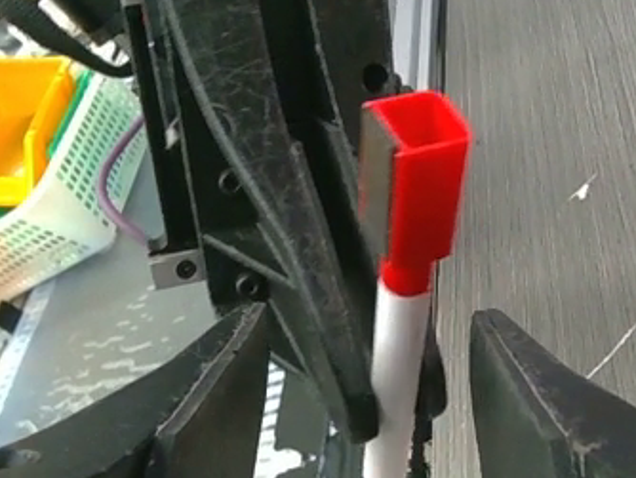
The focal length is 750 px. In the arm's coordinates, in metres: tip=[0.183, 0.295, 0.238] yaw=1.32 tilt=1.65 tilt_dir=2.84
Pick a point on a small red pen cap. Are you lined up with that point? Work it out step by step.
Small red pen cap: pixel (416, 138)
Where the gripper would land if lowered straight down: (380, 334)
Gap right in the image ≈ 0.034 m
Gap up in the image ≈ -0.010 m (measured in the arm's xy plane; from this camera angle, the point appears above the landing spot)
Image right, in the arm's axes = (cos(yaw), sin(yaw)) = (cos(1.32), sin(1.32)) = (0.248, 0.969)
Image up, in the arm's axes = (-sin(yaw), cos(yaw)) = (-0.969, 0.248)
Move = gap right · image right + gap up · image up = 0.034 · (0.248, 0.969) + (-0.010) · (-0.969, 0.248) = (0.018, 0.030) m
Goal = tip + move = (0.183, 0.295) + (0.018, 0.030) = (0.201, 0.325) m
Distance to move = √(0.018² + 0.030²) = 0.035 m
Lined up (within 0.02 m)? 0.035 ≥ 0.02, so no
